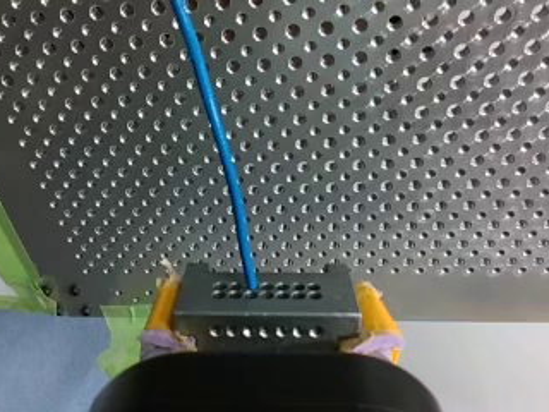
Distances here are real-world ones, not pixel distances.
**Question:** How far would I have to move to get from pixel (458, 62) to pixel (50, 229) in a straight line?
**Answer:** 34.9 cm.

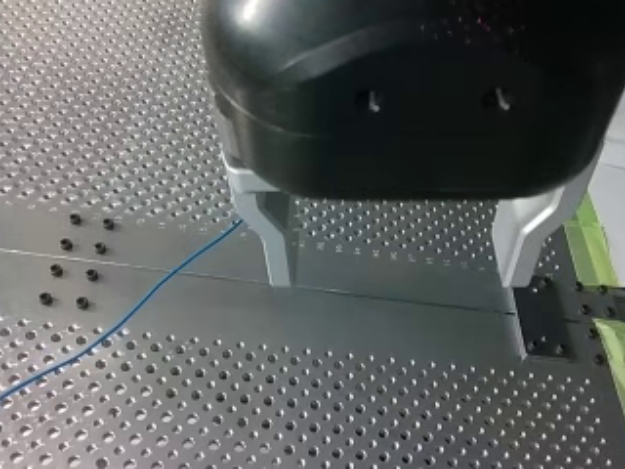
**Question:** How far would I have to move to get from pixel (22, 383) to pixel (96, 212) in a straight line?
**Answer:** 18.5 cm.

